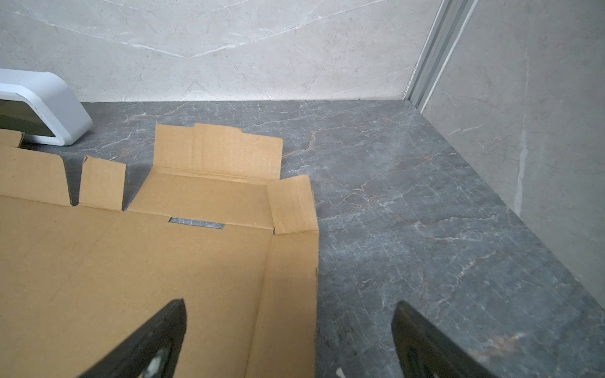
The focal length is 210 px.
Is a 30 centimetres forward movement of the gripper going to undershoot the white casing near (41, 89) with the fingertips?
Answer:
Nope
In the photo, which way is toward the white casing near (41, 89) for the gripper, vertically speaking?
Answer:
up
Without touching the camera, which way should the white casing near (41, 89) be moved sideways so that it's centred horizontally in the frame?
Answer:
right
Is the tool center point of the end effector to the right of the cardboard near (95, 264)?
Answer:
Yep
If the gripper moves 10 centimetres straight forward, do its fingertips overshoot the position level with the cardboard near (95, 264)?
Answer:
Yep
Down or up in the picture: which way must the white casing near (41, 89) go to end up at the cardboard near (95, 264)?
Answer:
down
